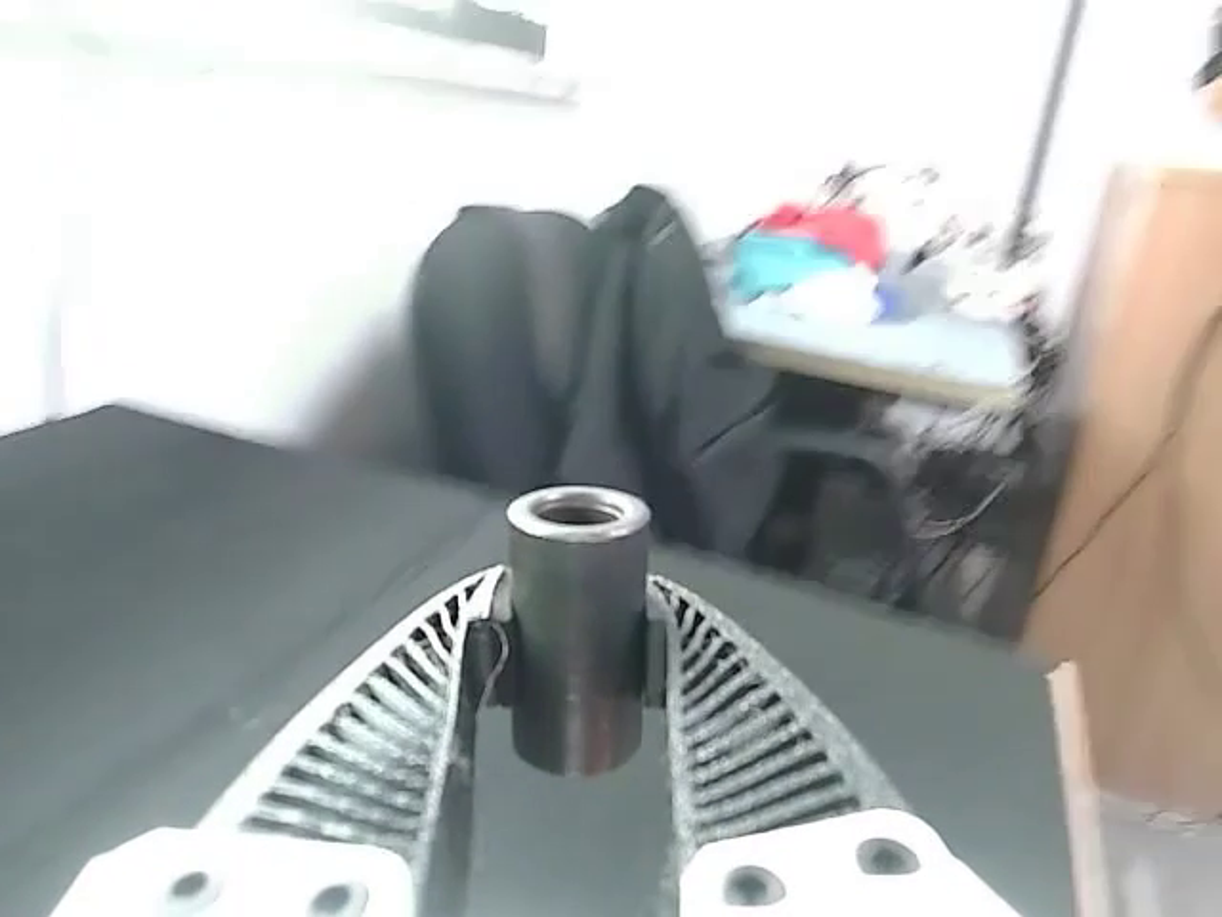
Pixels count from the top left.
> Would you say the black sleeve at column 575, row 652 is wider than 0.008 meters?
Yes
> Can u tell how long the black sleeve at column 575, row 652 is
0.042 meters
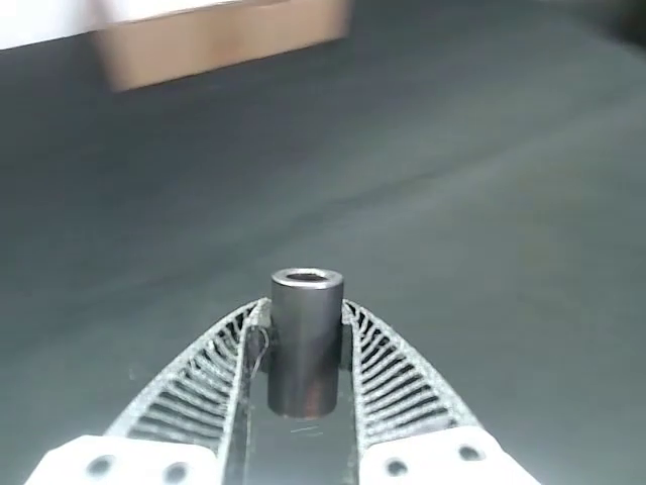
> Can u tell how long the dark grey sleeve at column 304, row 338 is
0.041 meters
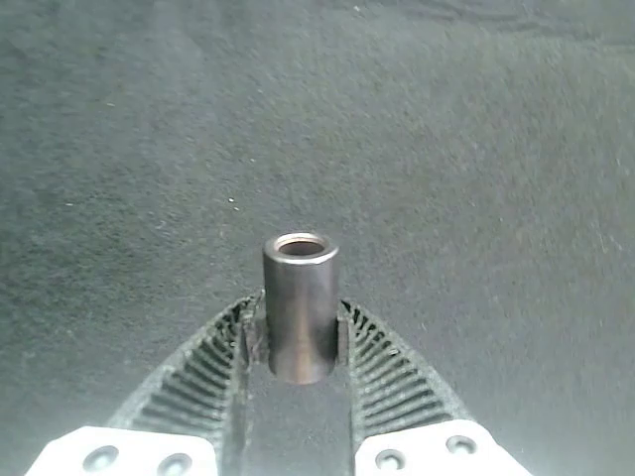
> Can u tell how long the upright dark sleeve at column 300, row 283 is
0.041 meters
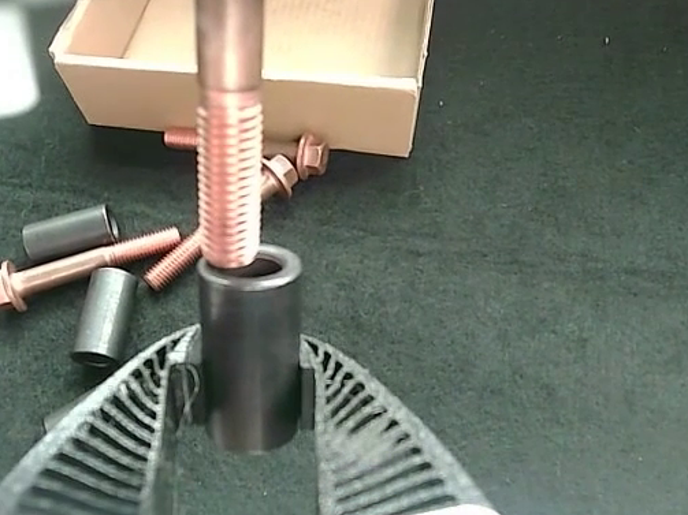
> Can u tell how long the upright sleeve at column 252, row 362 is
0.037 meters
